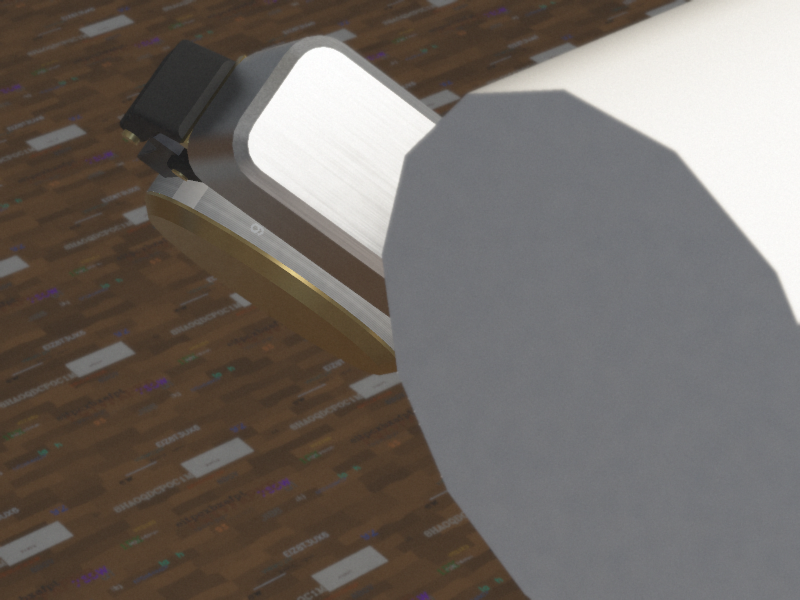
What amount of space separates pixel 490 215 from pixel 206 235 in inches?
11.12

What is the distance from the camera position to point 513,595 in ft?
6.198

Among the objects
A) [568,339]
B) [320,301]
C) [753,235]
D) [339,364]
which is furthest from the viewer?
[339,364]

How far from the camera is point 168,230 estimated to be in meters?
0.610

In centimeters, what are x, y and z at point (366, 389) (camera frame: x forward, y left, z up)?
(212.7, 3.2, -8.5)

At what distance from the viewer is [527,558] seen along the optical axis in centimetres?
32.5

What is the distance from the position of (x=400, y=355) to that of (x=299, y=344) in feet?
6.095

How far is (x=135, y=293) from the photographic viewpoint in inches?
88.76

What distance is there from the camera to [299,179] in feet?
1.474

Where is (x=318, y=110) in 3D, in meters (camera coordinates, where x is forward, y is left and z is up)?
(0.450, 0.016, 0.038)

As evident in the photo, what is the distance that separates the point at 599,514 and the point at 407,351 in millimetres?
41

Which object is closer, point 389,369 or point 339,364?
point 389,369

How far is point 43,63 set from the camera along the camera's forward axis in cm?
265.3

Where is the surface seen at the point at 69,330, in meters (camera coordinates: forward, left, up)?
(2.199, 0.325, -0.030)

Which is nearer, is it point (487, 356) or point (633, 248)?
point (633, 248)

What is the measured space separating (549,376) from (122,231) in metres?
2.070

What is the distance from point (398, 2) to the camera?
2.804 m

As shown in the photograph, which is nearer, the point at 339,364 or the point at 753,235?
the point at 753,235

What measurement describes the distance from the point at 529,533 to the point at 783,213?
75mm

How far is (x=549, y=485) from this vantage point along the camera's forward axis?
12.38 inches

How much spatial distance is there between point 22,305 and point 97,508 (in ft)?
1.094

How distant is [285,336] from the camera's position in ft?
7.209

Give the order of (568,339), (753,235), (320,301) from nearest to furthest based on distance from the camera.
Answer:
1. (753,235)
2. (568,339)
3. (320,301)
